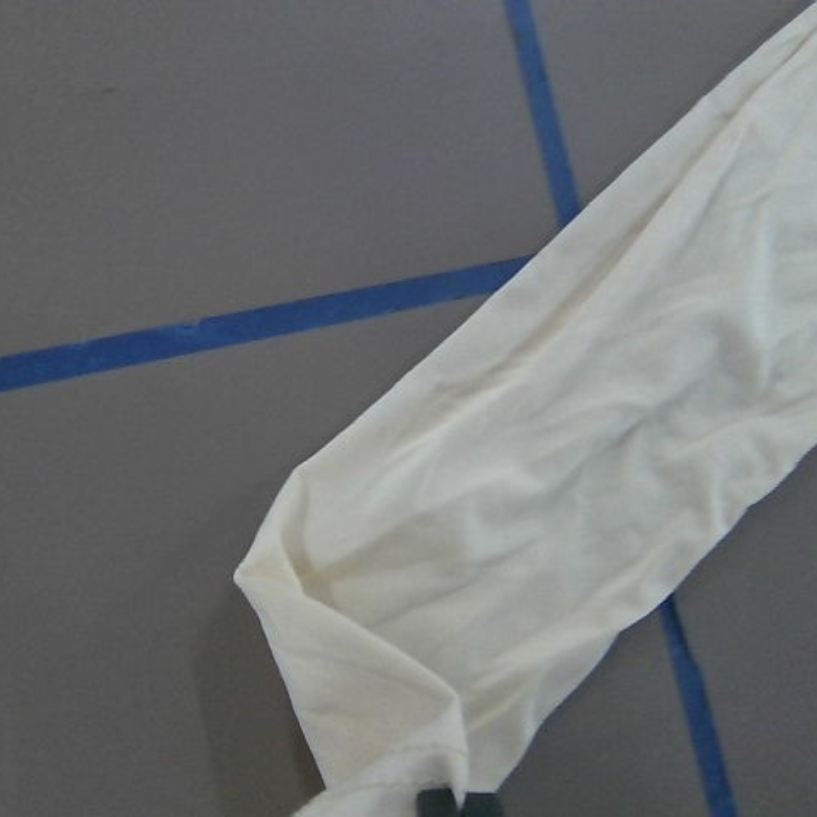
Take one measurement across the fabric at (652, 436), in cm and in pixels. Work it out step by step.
Actual size: about 11.3 cm
Endpoints: (500, 291), (737, 516)
Size in the image = sqrt((737 - 500)^2 + (516 - 291)^2) = 327 px
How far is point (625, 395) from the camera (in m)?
0.266
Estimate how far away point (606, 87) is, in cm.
29.1
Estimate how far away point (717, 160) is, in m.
0.287
